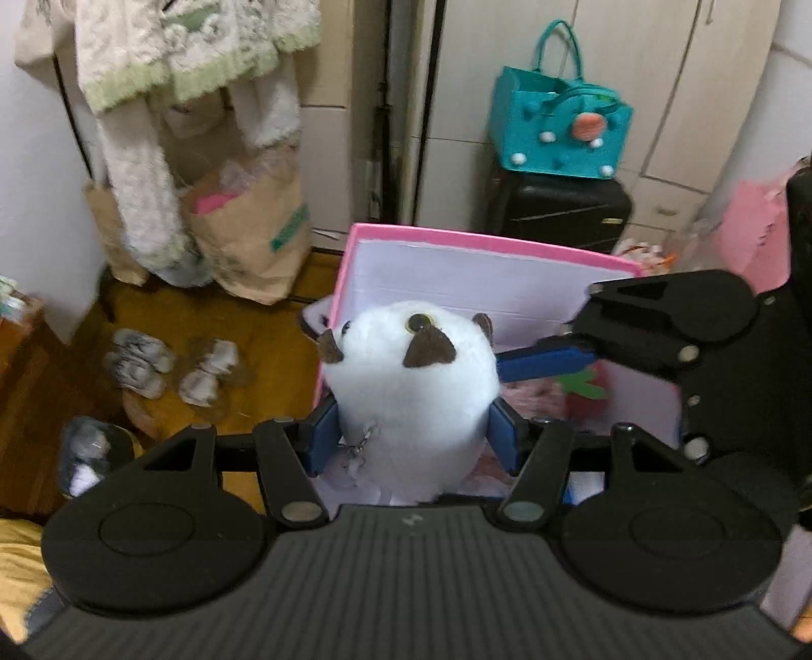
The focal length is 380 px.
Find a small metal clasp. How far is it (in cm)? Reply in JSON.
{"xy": [361, 446], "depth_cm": 13.8}
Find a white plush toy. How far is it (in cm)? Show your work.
Position in the image: (410, 390)
Edges: (340, 414), (500, 387)
Apparent size = √((500 − 340)² + (414 − 387)²) = 162 px
Actual size ≈ 6.2 cm
Depth = focal length × actual size ÷ apparent size = 380 × 6.2 ÷ 162 = 14.5 cm
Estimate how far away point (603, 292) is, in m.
0.17
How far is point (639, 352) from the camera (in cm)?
13.3
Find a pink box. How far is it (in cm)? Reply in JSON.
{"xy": [487, 243], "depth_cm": 23.6}
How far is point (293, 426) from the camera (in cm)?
11.0
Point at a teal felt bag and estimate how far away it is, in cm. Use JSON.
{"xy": [562, 126], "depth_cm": 68.2}
